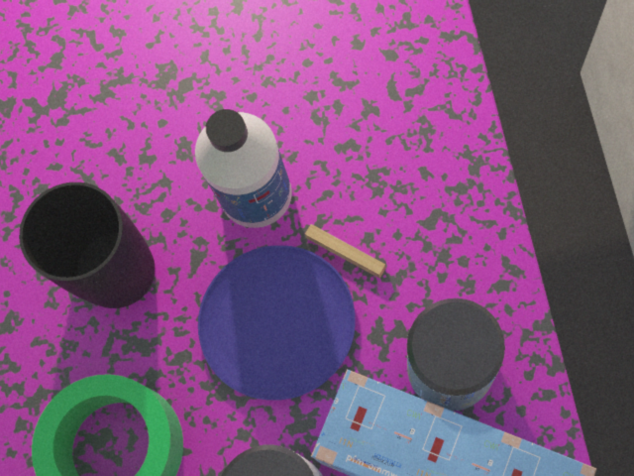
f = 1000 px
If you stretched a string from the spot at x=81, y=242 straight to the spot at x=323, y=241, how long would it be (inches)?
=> 8.2
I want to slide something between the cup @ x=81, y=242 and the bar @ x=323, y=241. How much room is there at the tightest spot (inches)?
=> 5.2
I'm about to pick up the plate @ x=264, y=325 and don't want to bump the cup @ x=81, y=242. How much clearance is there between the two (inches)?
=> 1.9
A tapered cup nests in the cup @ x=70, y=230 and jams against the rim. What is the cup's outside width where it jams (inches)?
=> 2.9
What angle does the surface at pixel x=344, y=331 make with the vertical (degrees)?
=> 65
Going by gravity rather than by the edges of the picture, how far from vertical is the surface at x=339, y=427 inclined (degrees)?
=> 90
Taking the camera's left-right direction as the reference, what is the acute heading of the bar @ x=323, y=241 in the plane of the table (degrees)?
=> 31
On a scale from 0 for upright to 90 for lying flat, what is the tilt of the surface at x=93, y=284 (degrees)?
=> 0
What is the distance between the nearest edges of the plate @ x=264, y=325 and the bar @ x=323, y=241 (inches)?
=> 0.4
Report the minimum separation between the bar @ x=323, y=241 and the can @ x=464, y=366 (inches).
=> 2.5
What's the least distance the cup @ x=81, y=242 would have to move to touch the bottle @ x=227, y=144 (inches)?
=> 2.7
